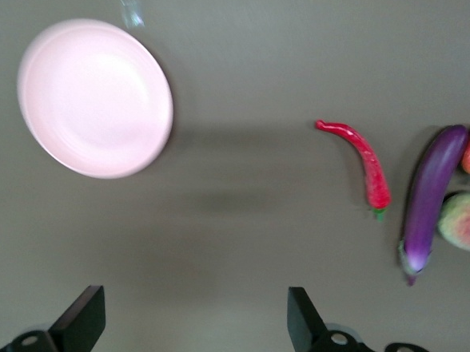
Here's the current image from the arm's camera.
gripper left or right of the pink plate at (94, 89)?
right
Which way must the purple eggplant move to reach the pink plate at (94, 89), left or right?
left
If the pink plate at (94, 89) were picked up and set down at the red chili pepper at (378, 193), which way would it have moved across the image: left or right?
right
